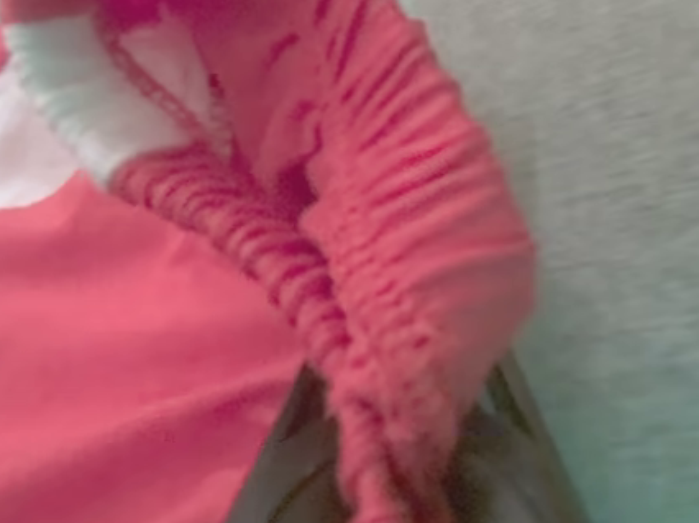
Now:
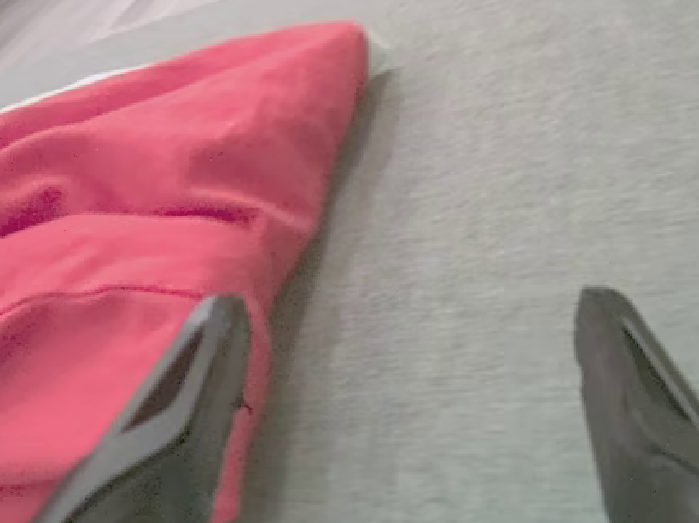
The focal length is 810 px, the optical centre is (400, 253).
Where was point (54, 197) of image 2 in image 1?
moved
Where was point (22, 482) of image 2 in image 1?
out of view
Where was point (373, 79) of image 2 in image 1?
hidden
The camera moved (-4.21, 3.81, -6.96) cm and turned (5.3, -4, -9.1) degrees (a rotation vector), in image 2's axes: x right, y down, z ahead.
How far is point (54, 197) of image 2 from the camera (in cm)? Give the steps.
Same point in image 1: it moved, so can't triangulate
Depth by eye: about 18.9 cm
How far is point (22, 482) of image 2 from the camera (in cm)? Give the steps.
Same point in image 1: out of view, so can't triangulate
Depth by eye: about 16.1 cm
